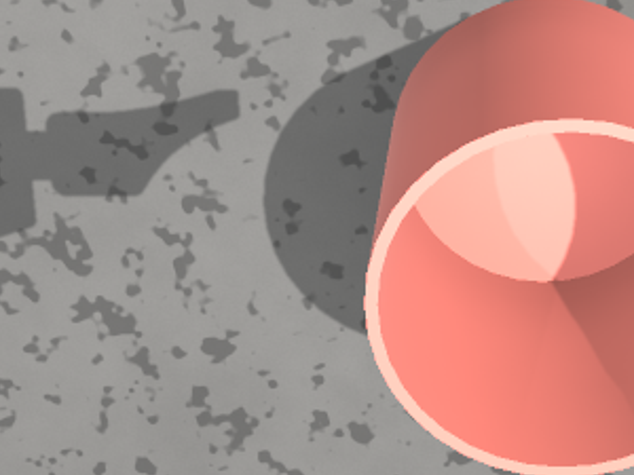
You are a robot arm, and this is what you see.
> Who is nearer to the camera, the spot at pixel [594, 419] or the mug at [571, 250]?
the spot at pixel [594, 419]
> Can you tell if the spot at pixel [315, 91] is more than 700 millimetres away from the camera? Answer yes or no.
no
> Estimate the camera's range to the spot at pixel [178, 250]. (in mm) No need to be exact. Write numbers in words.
four hundred thirty-two millimetres
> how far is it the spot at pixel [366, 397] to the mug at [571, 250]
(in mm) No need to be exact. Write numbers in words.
eighty-four millimetres
